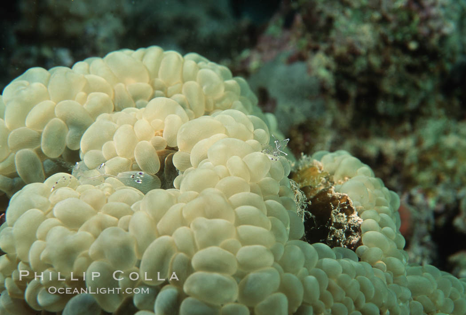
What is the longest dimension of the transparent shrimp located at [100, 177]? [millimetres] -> approximately 27 mm
